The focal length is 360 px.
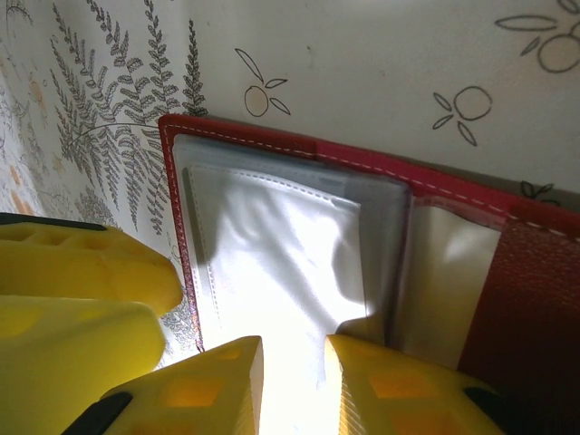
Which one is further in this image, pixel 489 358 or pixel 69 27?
pixel 69 27

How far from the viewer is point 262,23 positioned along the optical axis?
0.081 metres

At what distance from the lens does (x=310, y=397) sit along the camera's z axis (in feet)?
0.360

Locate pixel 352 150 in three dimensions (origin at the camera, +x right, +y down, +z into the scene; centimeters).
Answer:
(1.3, -1.4, 7.6)

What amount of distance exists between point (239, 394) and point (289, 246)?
0.037m

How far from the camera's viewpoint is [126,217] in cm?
17.9

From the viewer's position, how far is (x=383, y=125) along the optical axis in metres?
0.071

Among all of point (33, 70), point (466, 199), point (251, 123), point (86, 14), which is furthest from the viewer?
point (33, 70)

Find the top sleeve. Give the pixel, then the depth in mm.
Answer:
(272,263), 97 mm

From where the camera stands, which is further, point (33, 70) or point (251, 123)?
point (33, 70)

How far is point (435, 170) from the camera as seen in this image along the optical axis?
0.066 meters

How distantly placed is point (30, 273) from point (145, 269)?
3.3 cm

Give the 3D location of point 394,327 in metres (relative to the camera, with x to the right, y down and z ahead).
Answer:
(0.023, 0.025, 0.081)

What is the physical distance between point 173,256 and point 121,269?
48 mm

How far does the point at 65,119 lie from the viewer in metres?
0.187

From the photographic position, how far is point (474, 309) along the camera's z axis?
6.6cm

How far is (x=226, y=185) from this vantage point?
0.097 meters

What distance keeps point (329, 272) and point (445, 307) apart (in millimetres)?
26
